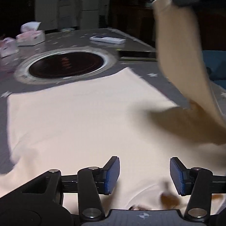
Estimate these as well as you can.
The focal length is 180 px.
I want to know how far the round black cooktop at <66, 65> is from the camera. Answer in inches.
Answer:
The camera is 20.4 in from the round black cooktop at <66, 65>.
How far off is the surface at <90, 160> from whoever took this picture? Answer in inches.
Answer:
Depth: 8.4 in.
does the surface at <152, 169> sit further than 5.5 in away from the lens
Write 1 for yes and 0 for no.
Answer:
1
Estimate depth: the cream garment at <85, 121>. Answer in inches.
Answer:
About 11.0 in from the camera.
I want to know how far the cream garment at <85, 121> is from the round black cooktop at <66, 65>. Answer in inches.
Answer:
Somewhere around 11.8 in.
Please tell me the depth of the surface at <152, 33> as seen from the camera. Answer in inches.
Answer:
Roughly 119.8 in from the viewpoint.
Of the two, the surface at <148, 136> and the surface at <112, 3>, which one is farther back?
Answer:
The surface at <112, 3> sits farther back.
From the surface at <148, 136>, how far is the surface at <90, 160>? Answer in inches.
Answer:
Approximately 3.5 in.
